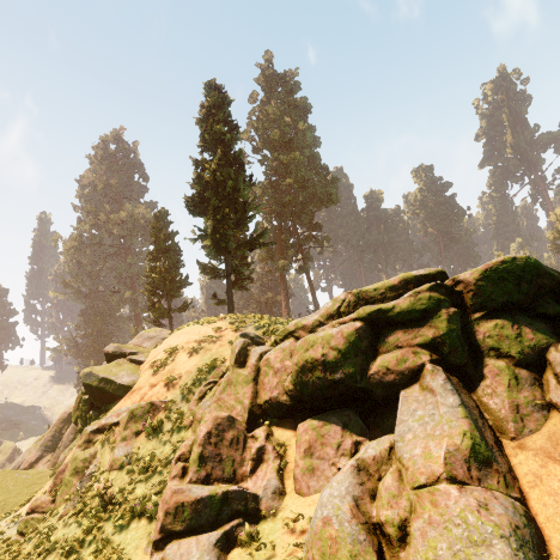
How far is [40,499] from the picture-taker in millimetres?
12922

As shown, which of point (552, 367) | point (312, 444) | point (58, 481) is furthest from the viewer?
point (58, 481)

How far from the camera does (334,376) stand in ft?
31.2

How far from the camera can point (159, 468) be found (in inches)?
433

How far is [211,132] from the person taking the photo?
24197 millimetres

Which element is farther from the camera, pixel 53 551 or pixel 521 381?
pixel 53 551

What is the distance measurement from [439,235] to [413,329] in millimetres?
80506

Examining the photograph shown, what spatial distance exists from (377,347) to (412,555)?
482 centimetres

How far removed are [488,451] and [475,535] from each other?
1.97m

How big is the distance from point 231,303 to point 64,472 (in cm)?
1224

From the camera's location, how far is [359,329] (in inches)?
388

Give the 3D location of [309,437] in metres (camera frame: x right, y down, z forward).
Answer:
(0.70, 3.97, 9.44)

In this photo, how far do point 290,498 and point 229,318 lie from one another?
10894 mm

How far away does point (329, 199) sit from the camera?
5057 cm

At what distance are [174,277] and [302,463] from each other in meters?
30.0

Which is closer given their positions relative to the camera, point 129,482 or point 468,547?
point 468,547

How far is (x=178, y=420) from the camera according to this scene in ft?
41.2

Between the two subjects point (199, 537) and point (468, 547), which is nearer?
point (468, 547)

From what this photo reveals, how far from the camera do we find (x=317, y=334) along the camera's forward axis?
10.3m

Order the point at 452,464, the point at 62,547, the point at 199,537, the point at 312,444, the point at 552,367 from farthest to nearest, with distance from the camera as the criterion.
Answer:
the point at 62,547, the point at 312,444, the point at 552,367, the point at 199,537, the point at 452,464

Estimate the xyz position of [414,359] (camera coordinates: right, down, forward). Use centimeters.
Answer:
(307, 187, 904)

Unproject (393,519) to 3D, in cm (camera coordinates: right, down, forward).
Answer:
(181, 389, 612)

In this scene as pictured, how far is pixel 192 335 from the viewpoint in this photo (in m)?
17.5
